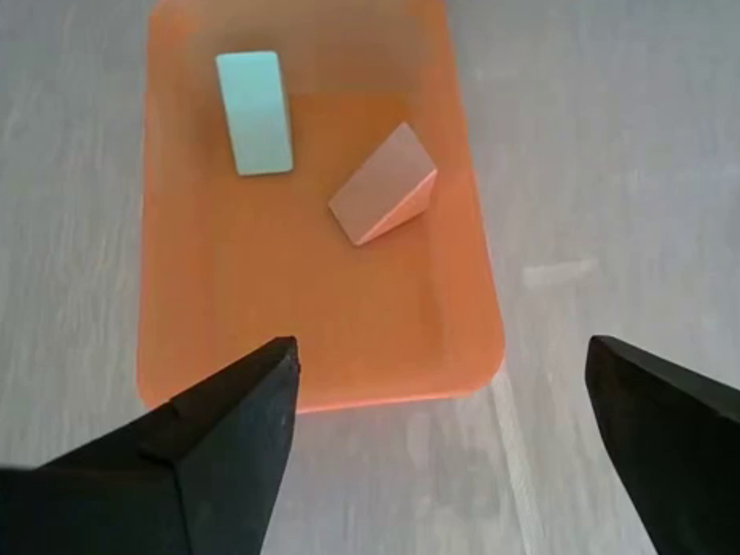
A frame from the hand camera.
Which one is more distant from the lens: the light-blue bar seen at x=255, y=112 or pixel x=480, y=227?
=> the light-blue bar seen at x=255, y=112
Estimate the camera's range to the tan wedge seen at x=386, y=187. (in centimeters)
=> 24 centimeters
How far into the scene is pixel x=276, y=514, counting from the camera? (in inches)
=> 9 inches
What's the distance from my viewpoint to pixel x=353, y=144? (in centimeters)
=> 28 centimeters
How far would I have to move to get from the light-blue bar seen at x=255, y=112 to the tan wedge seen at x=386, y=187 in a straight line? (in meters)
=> 0.07 meters
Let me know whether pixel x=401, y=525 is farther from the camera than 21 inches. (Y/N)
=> N
